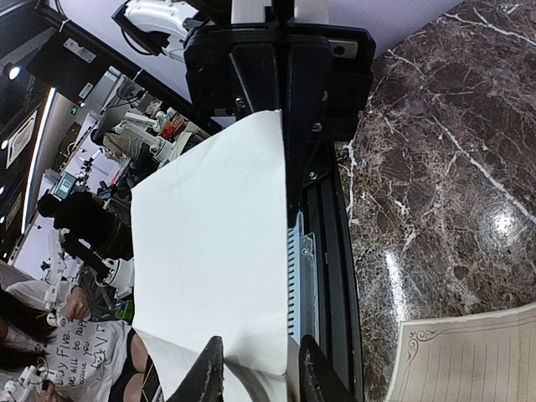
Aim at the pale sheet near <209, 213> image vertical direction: up
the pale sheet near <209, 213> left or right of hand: left
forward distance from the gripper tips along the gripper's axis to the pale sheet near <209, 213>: 5 centimetres
